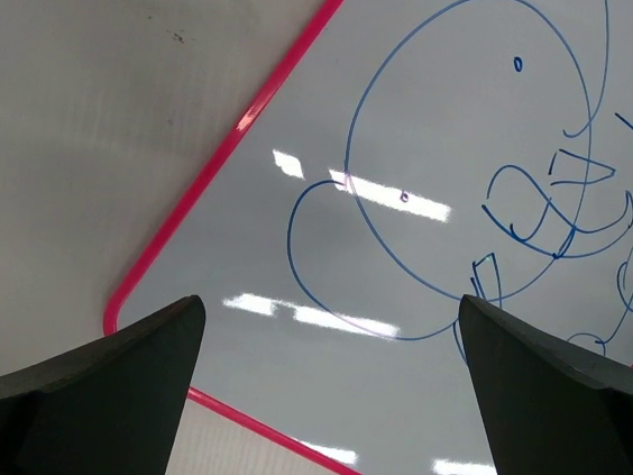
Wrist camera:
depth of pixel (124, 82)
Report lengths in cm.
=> 18.3 cm.
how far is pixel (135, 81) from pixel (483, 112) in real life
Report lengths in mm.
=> 155 mm.
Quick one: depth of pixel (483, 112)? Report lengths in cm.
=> 21.0 cm.
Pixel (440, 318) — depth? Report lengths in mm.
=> 232 mm.
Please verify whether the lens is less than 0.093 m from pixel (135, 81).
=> No.
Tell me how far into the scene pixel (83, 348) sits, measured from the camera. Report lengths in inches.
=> 3.9 in.
